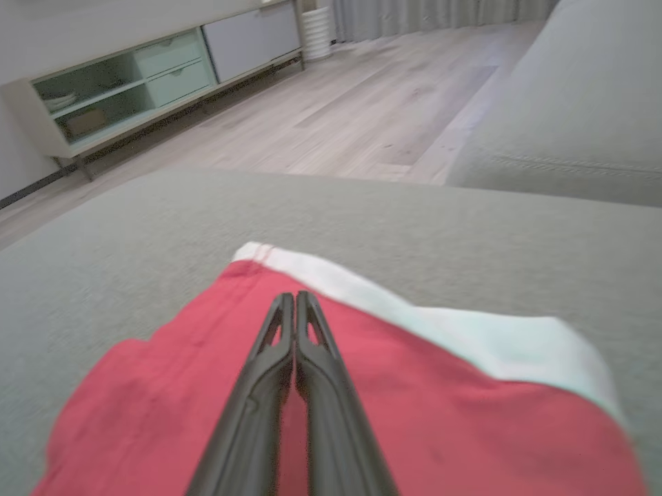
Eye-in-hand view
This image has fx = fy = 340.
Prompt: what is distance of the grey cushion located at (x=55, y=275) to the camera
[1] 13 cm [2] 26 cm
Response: [2] 26 cm

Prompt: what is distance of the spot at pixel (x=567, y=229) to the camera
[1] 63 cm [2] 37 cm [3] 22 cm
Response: [3] 22 cm

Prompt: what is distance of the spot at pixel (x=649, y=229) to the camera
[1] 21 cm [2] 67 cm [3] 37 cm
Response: [1] 21 cm

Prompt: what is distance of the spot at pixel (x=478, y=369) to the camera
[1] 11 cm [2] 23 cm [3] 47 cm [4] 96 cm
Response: [1] 11 cm

